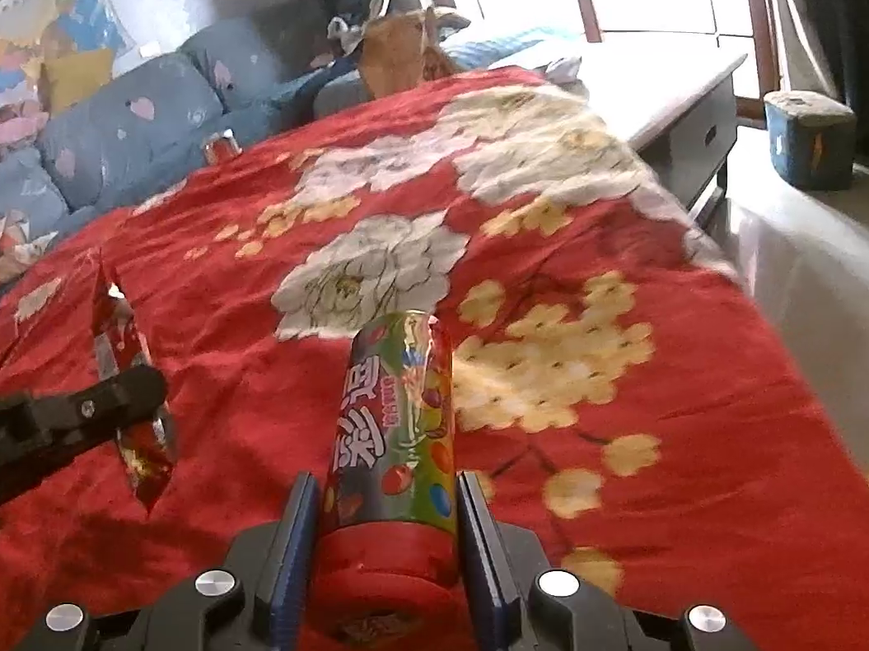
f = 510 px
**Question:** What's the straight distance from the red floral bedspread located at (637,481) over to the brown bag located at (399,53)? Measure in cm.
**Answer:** 93.8 cm

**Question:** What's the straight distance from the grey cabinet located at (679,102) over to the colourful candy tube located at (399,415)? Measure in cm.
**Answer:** 96.0 cm

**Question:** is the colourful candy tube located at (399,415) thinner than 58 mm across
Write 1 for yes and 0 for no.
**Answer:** 1

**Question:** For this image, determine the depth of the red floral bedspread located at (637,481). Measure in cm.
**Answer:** 12.8 cm

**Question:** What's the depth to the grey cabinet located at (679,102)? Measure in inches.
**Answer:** 28.9 in

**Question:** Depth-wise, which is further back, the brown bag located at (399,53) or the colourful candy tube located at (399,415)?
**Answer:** the brown bag

